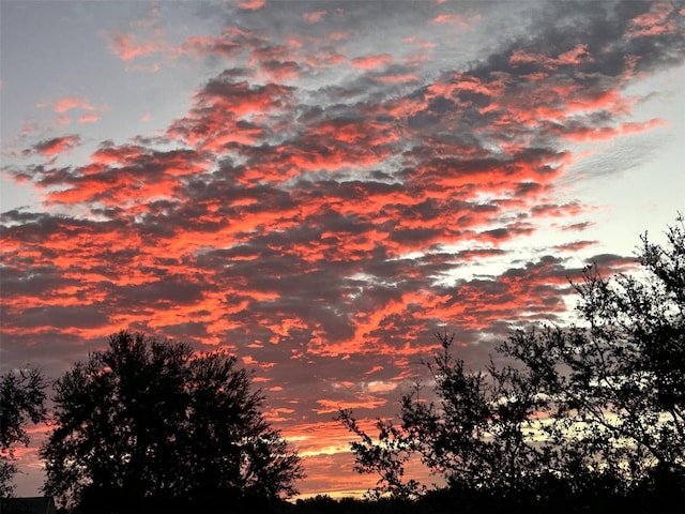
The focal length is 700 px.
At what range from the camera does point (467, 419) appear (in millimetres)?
19625

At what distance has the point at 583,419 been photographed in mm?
19266

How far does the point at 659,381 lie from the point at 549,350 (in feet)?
10.2

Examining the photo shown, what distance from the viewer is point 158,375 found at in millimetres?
50562

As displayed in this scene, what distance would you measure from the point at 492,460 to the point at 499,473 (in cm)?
37

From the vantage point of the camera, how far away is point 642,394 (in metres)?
18.8

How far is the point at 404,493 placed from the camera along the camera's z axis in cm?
2005

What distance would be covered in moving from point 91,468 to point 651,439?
3922cm

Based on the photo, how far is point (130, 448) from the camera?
47750 millimetres

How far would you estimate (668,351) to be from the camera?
18.6 m

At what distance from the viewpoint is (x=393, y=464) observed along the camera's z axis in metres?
20.4

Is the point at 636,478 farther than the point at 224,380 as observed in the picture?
No

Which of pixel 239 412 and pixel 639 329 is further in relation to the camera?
pixel 239 412

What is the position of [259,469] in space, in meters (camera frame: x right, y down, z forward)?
(-5.90, 15.10, 50.06)

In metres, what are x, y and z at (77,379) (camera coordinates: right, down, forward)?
(-18.82, 8.71, 50.03)

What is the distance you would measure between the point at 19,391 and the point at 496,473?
87.1 ft

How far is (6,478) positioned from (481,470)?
27.4m

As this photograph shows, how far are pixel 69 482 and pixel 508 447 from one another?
38.3 meters

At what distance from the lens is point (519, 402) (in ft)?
65.3

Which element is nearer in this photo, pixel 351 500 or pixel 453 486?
pixel 453 486

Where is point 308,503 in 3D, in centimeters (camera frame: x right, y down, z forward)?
(-295, 2158, 6159)
